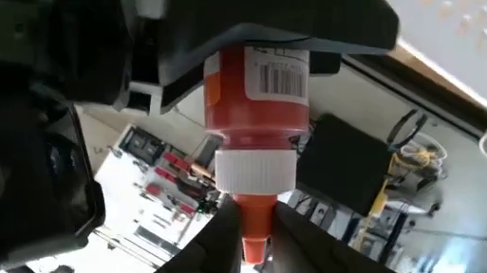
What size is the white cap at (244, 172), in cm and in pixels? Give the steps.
Physical size ≈ 2.4 cm
Edge pixels: (215, 172), (295, 172)
Size in pixels = 295 - 215 = 80 px
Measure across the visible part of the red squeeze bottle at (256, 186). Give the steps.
Physical size ≈ 6.5 cm
Edge pixels: (256, 47), (256, 263)
Size in pixels = 263 - 47 = 216 px
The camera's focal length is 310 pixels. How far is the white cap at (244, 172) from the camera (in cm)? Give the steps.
Distance = focal length × physical size / size in pixels = 310 × 2.4 / 80 = 9.3 cm
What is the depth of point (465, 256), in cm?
357.5
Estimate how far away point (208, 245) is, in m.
0.07
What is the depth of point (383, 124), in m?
2.04
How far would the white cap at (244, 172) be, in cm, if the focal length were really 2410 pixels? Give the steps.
Distance = focal length × physical size / size in pixels = 2410 × 2.4 / 80 = 72.3 cm
